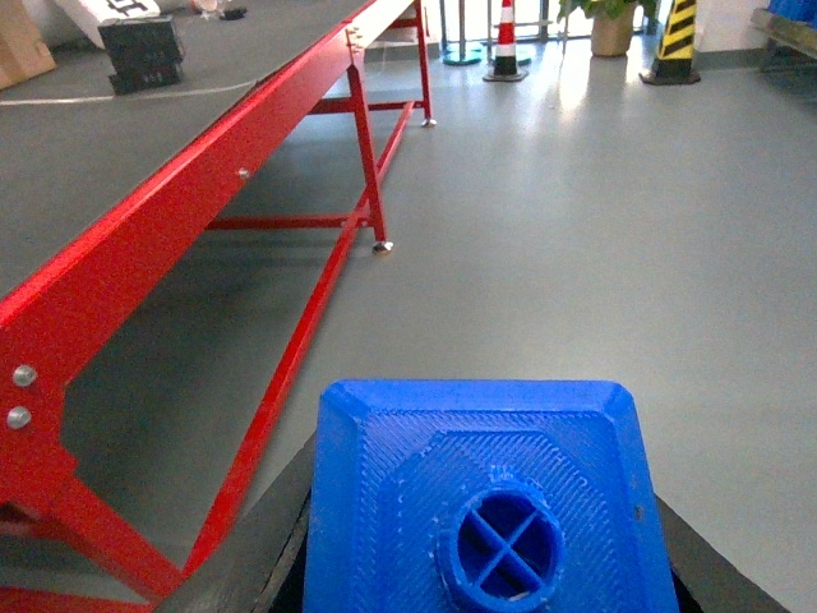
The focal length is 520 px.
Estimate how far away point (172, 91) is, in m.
1.049
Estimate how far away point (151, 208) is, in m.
0.665
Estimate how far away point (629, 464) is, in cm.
6.9
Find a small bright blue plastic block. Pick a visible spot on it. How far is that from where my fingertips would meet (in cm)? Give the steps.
Where the fingertips would meet: at (463, 435), depth ≈ 10.0 cm
Small bright blue plastic block: at (487, 497), depth ≈ 6.5 cm
Ahead = object depth − fingertip depth = 6.5 − 10.0 = -3.5 cm
Right of the fingertips ≈ 0.0 cm
Down from the fingertips ≈ 0.0 cm
Straight-line distance = √(ahead² + right² + down²) = √((-3.5)² + 0.0² + 0.0²) = 3.5 cm
